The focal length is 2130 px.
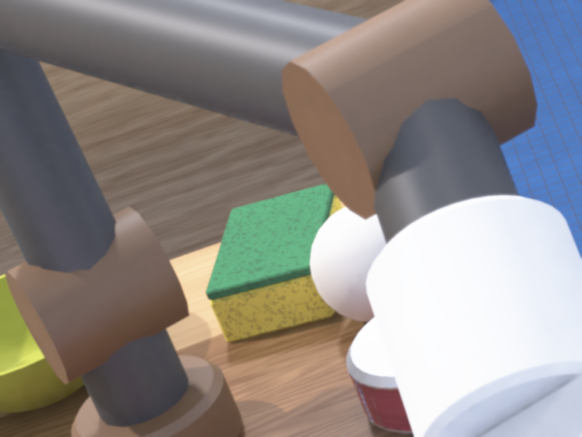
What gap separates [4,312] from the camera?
4.184 feet

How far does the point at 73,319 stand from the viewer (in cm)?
104.0

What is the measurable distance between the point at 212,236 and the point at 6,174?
483mm

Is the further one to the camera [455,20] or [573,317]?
[455,20]

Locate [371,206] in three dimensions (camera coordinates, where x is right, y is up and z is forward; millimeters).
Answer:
(29, 4, 764)

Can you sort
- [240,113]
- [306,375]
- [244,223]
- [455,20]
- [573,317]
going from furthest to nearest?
[244,223] > [306,375] > [240,113] > [455,20] > [573,317]

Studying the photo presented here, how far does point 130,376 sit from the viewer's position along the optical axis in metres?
1.069

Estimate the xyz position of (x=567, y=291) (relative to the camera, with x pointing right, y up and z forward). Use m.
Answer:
(0.091, -0.024, 0.699)

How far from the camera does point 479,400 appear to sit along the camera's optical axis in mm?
680

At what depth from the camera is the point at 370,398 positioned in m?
1.046

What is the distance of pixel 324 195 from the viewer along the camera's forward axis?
1240 millimetres

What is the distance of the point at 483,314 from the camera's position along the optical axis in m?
0.689

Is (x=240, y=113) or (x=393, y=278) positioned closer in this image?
(x=393, y=278)

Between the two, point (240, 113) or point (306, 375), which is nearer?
point (240, 113)

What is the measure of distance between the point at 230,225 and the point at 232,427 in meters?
0.188

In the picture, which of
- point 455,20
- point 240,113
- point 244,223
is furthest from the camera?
point 244,223

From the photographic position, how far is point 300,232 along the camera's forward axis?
1208mm

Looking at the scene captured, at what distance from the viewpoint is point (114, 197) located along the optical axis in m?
1.492

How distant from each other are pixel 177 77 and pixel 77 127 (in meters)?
0.626

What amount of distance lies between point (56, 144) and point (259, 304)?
195 mm

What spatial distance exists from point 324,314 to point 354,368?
0.129 m

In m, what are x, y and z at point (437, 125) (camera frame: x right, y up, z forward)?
(0.051, 0.032, 0.744)

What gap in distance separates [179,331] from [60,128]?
0.229m
